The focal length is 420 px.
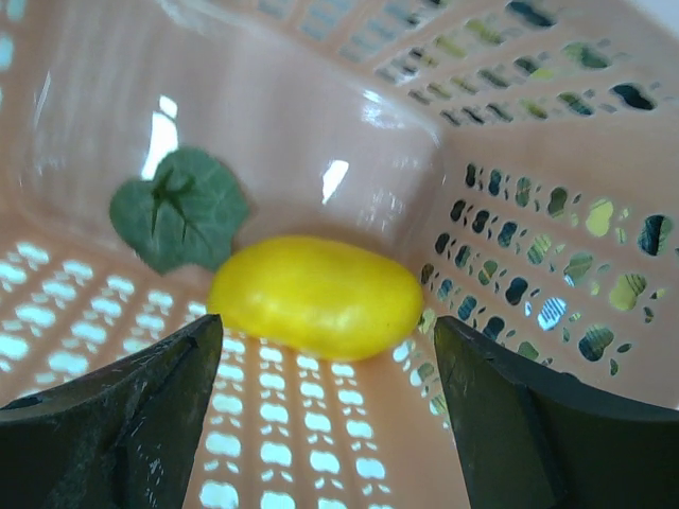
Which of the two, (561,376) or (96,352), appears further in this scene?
(96,352)

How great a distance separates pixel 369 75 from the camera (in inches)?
8.46

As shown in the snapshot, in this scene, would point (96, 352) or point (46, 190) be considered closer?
point (96, 352)

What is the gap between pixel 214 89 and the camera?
22.3 centimetres

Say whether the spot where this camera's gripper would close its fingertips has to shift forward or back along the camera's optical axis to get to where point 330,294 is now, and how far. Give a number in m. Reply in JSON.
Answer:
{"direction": "forward", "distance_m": 0.068}

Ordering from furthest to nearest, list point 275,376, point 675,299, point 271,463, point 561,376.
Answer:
point 275,376 → point 271,463 → point 675,299 → point 561,376

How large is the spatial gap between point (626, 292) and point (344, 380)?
152mm

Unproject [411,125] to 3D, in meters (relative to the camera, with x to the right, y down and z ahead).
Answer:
(0.042, -0.078, 0.245)

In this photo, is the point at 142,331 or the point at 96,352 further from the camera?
the point at 142,331

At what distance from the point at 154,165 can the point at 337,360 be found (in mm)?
151

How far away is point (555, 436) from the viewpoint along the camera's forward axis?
6.9 cm

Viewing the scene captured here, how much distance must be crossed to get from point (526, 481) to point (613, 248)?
100mm

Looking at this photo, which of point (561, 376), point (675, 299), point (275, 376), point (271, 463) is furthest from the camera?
point (275, 376)

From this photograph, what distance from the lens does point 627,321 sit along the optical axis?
0.445 feet

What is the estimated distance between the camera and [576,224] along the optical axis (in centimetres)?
15.9

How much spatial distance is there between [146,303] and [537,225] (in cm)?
20.0

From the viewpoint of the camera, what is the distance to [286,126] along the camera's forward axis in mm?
237

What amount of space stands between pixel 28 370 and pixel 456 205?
0.698 ft

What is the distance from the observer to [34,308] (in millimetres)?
186

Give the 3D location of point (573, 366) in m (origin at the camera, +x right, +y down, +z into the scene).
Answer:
(0.085, 0.040, 0.150)

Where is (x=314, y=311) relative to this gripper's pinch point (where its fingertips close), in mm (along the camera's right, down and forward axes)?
(-9, 8, 68)

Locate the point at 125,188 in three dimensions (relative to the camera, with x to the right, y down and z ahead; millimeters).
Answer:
(-118, -39, 228)

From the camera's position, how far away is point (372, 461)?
19.9 cm

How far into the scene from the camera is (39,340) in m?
0.174

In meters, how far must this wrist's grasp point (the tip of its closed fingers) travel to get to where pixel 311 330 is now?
0.074

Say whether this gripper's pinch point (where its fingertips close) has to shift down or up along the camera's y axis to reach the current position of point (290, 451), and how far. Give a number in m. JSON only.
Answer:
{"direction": "down", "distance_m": 0.067}

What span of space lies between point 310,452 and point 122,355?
9.7 centimetres
